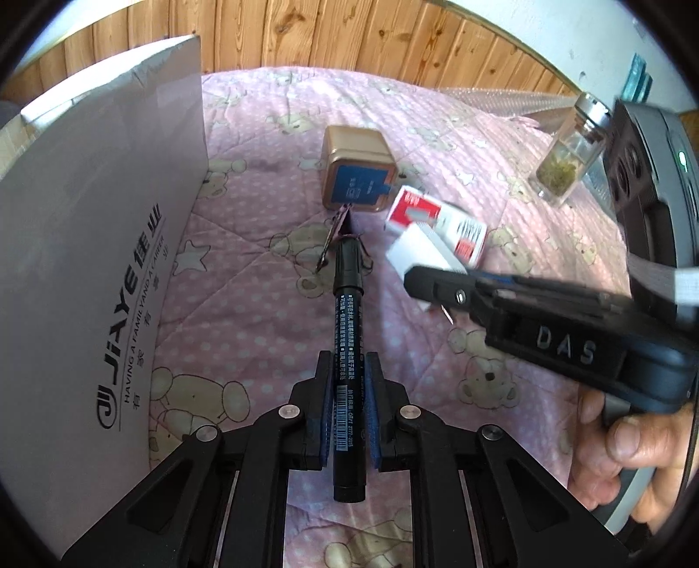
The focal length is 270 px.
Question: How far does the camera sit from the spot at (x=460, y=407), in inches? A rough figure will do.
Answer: about 5 inches

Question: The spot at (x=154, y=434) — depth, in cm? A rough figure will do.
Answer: about 10 centimetres

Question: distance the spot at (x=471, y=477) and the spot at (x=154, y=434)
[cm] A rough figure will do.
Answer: about 14 centimetres

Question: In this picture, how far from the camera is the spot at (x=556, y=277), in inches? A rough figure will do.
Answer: about 8 inches

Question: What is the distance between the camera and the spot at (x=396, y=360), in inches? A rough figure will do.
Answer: about 6 inches

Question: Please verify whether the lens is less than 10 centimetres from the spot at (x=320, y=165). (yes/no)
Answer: no

